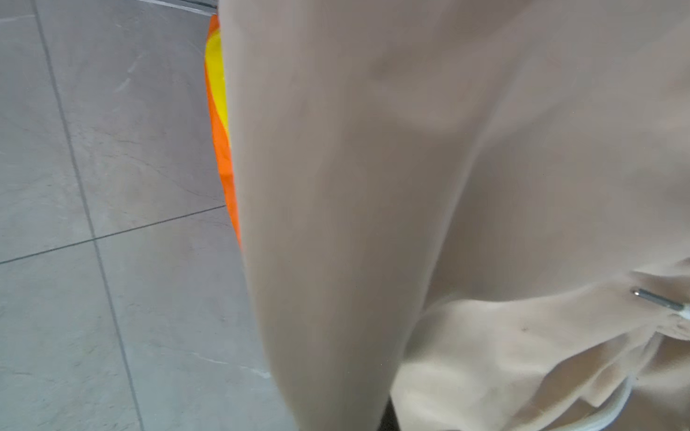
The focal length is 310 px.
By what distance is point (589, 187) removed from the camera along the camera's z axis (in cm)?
9.3

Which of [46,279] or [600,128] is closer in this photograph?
[600,128]

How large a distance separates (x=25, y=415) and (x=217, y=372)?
0.18 meters

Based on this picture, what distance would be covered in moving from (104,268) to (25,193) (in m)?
0.10

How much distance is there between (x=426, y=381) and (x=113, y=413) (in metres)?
0.40

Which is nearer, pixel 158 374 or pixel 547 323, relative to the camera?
pixel 547 323

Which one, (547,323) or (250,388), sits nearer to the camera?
(547,323)

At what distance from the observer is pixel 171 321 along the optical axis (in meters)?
0.41

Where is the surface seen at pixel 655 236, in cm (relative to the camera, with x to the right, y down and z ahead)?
(9.4, 0.6, 9.4)

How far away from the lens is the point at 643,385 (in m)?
0.15

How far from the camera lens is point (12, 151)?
0.31 meters

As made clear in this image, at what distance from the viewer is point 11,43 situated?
0.31 metres

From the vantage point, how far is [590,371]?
13.4cm

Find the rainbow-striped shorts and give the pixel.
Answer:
(220, 116)

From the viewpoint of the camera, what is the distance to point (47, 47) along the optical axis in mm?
326

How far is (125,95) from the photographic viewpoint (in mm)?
375

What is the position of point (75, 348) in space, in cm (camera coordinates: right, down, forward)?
(-27.7, 12.7, 34.1)

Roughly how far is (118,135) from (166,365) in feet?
0.87
